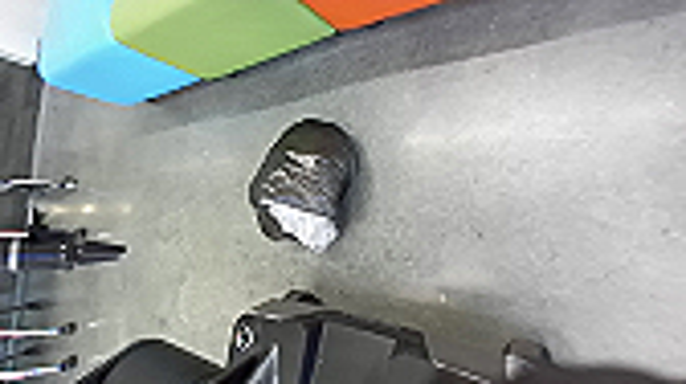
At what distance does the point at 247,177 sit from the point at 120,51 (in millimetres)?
552

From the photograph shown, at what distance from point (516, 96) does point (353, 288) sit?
0.636 meters

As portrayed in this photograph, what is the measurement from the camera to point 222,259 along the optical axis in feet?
4.401

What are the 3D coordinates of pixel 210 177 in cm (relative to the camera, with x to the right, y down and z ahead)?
(-51.4, -5.5, 144.2)

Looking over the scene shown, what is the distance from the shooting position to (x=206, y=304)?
136.0cm

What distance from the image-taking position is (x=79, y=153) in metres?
2.165

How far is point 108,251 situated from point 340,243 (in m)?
0.579

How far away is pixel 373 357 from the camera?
720mm

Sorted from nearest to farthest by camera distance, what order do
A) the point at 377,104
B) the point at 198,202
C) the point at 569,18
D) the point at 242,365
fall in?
the point at 242,365 < the point at 569,18 < the point at 377,104 < the point at 198,202

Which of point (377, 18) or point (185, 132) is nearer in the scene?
point (377, 18)

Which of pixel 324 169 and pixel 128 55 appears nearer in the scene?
pixel 324 169

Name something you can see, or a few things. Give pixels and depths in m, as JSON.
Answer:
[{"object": "coloured seats", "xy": [230, 34], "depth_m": 1.043}, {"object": "trash bag", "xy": [308, 169], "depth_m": 0.918}]

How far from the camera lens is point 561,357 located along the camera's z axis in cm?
74.3

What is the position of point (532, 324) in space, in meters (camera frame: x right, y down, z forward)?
(0.401, 0.280, 0.774)

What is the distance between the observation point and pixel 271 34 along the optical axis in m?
1.045

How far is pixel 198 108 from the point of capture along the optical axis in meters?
1.548

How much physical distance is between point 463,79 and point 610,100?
1.022ft

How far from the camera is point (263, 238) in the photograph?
124.0 centimetres
